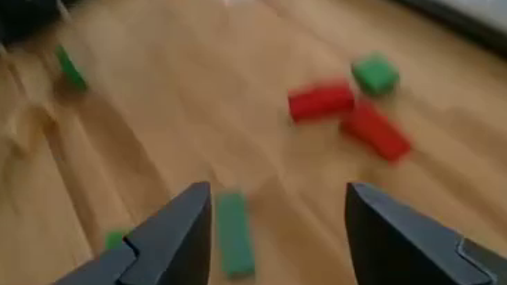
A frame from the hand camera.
Q1. Which direction, left or right, is a sideways-moving arm going if it passes over the green block @ 237,252 before the red block @ 366,123?
Options: right | left
A1. right

Q2. Starting a slow upward pan at the bottom of the picture, which would a viewer see before the other: the red block @ 366,123 or the green block @ 237,252?
Options: the green block | the red block
A2. the green block

Q3. Counting everything to the gripper's left as seen by the camera, is the red block @ 366,123 one of the things counted?
Options: yes | no
A3. no

